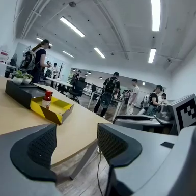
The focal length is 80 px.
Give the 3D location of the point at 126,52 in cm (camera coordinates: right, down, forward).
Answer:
(175.6, -247.6, 390.6)

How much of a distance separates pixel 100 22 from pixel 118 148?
3.915 metres

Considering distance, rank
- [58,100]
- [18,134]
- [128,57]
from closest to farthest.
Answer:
[18,134]
[58,100]
[128,57]

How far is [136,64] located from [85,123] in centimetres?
564.1

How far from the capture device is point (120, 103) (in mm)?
2930

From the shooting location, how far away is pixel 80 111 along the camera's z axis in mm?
563

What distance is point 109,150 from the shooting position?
9.4 cm

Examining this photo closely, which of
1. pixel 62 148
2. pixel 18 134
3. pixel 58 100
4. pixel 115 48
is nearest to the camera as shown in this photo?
pixel 18 134

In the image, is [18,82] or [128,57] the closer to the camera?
[18,82]

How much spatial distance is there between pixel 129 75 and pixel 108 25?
3346 mm

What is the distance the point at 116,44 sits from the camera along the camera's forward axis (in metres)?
3.794

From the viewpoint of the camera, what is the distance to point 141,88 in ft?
17.775

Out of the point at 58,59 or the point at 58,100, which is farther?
the point at 58,59

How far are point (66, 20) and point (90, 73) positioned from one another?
3.724 m

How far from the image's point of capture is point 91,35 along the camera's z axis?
3.392 m

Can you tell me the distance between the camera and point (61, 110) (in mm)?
443

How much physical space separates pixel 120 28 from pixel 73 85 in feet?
10.477

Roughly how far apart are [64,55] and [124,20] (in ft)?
14.552

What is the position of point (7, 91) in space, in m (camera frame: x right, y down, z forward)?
(-0.537, -0.014, 0.264)

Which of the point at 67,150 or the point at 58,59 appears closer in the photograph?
the point at 67,150

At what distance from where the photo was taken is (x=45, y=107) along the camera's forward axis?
0.338 meters

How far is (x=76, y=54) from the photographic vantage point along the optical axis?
535.0cm

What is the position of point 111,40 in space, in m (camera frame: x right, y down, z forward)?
(0.901, -3.017, 3.524)
